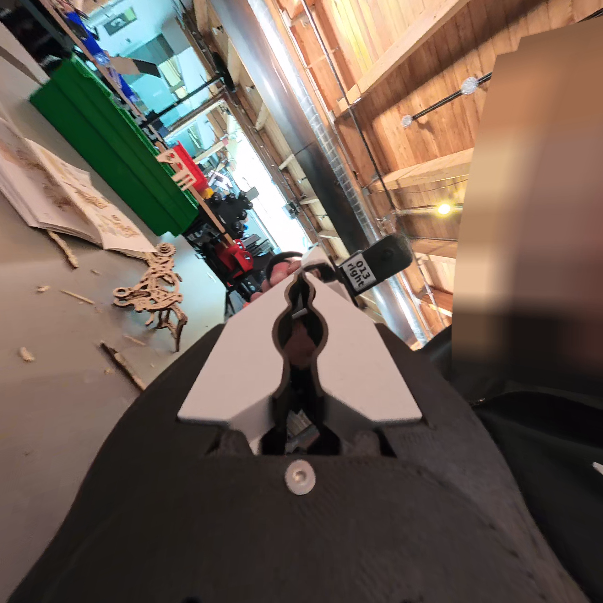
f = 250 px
The point at (587, 482) has a depth from the camera of 0.2 m.
Measured point to point, the point at (84, 469) and the point at (458, 510) are 0.2 m apart.
The distance of the point at (384, 51) from the point at (444, 236) is about 2.5 m.
When the point at (458, 510) and the point at (512, 8) are compared by camera distance, the farther is the point at (512, 8).
Between the point at (362, 240) and the point at (384, 51), the more distant from the lens is the point at (362, 240).
Between the point at (84, 469) and the point at (444, 236), the one that comes first in depth is the point at (84, 469).
The estimated distance from the point at (587, 482) to the point at (362, 240) is 4.9 m.
